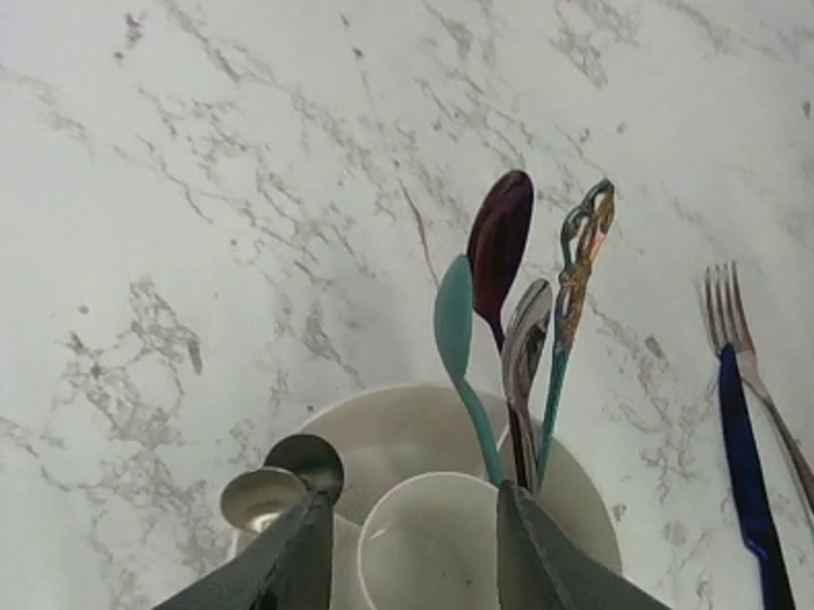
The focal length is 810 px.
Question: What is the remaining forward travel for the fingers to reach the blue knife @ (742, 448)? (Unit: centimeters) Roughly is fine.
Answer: It's 18cm.

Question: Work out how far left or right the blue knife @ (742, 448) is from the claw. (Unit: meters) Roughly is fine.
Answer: 0.18m right, roughly.

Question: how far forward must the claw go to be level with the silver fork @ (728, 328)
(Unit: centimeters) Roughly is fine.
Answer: 25cm more.

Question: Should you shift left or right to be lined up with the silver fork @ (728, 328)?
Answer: Confirmed: right.

